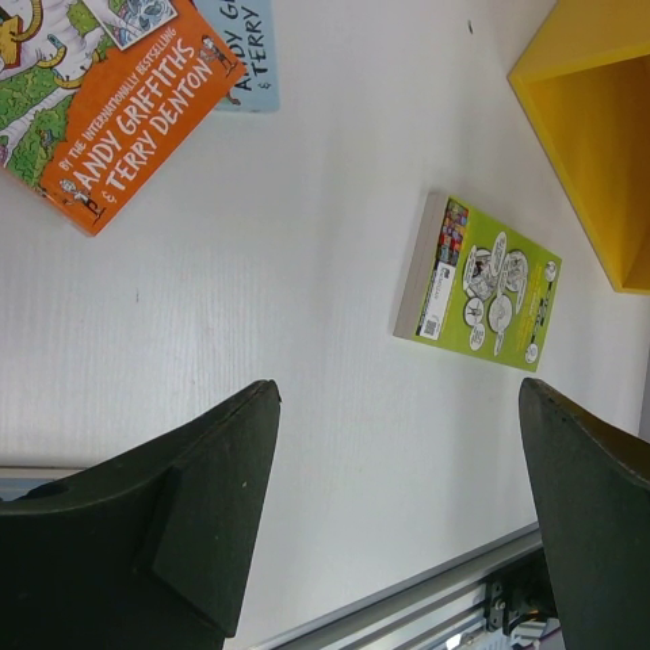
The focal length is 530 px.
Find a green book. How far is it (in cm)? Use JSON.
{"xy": [478, 294], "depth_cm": 49.8}
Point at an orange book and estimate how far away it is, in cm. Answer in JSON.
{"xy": [79, 94], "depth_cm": 25.4}
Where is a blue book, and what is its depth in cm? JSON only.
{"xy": [244, 20], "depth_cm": 32.6}
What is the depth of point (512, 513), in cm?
62.7
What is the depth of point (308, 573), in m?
0.44
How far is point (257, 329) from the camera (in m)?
0.38
